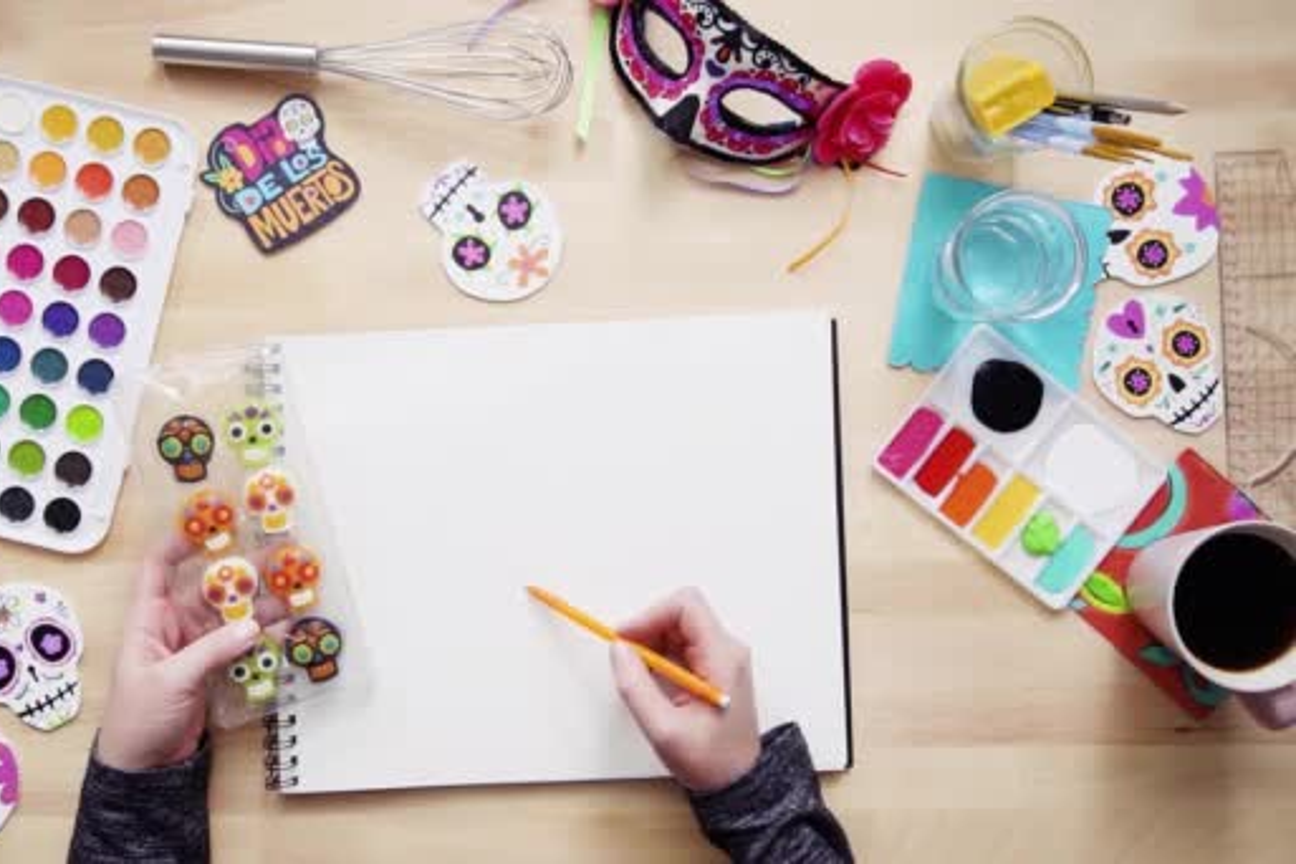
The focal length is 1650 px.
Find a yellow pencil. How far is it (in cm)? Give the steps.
Location: (637, 648)
Edges: (529, 587), (728, 706)
Size in the image = sqrt((728 - 529)**2 + (706 - 587)**2) = 232 px
True size ~ 12.4 cm
Depth = focal length * true size / size in the image = 1650 * 12.4 / 232 = 88.2 cm
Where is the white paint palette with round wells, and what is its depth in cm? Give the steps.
Location: (1019, 468)
Edges: (925, 392), (1112, 546)
Size in the image = sqrt((1112 - 925)**2 + (546 - 392)**2) = 242 px
True size ~ 13.7 cm
Depth = focal length * true size / size in the image = 1650 * 13.7 / 242 = 93.4 cm
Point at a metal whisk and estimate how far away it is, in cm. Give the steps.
Location: (415, 61)
Edges: (152, 46), (567, 72)
Size in the image = sqrt((567 - 152)**2 + (72 - 46)**2) = 416 px
True size ~ 23.7 cm
Depth = focal length * true size / size in the image = 1650 * 23.7 / 416 = 94.0 cm
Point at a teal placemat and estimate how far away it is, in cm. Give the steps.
Location: (946, 332)
Edges: (905, 269), (1092, 314)
Size in the image = sqrt((1092 - 905)**2 + (314 - 269)**2) = 192 px
True size ~ 10.9 cm
Depth = focal length * true size / size in the image = 1650 * 10.9 / 192 = 93.7 cm
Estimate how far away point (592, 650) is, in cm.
92.7
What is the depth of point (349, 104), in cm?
94.1
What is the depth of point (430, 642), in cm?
93.0
